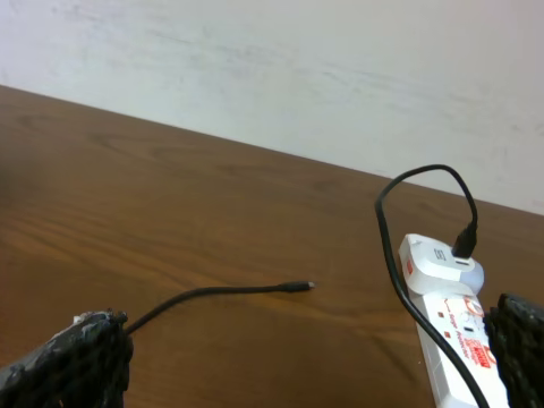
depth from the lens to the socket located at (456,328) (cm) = 30
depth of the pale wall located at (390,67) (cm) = 53
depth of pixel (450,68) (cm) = 52
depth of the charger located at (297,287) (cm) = 34
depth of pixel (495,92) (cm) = 52
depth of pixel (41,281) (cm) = 31
